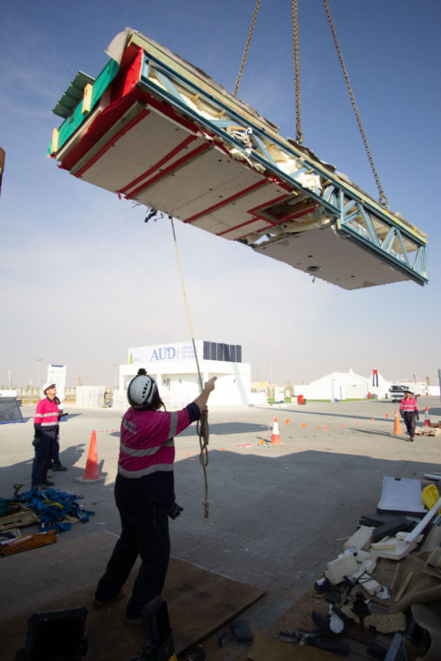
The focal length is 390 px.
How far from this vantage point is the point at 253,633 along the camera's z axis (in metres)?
2.83

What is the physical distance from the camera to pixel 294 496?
21.5 ft

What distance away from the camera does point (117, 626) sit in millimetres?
2836

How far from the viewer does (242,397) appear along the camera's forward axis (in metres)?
39.1

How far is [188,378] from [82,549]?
3408 centimetres

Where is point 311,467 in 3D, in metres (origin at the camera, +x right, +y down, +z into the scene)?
(2.07, 3.13, 8.82)

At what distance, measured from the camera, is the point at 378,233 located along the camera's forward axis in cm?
845

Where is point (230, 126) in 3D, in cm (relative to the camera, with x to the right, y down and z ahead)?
(12, -241, 456)

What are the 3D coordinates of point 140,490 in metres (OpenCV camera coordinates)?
(-0.60, 1.20, 2.89)

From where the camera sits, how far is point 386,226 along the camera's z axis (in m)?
8.12

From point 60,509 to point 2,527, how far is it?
2.43 ft

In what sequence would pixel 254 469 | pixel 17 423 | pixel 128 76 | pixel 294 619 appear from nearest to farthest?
pixel 294 619
pixel 128 76
pixel 254 469
pixel 17 423

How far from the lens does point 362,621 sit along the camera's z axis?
290 centimetres

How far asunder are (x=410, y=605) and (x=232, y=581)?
1.51 meters

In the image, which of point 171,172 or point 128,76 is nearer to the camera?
point 128,76

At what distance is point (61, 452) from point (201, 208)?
8907 millimetres

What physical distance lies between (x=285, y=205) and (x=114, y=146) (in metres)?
2.92

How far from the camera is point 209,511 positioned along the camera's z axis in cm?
574

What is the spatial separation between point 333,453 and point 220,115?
9.07 meters

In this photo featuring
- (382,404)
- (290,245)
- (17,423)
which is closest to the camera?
(290,245)

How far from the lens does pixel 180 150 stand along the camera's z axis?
4336mm

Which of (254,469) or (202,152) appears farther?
(254,469)

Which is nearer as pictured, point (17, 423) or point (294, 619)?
point (294, 619)
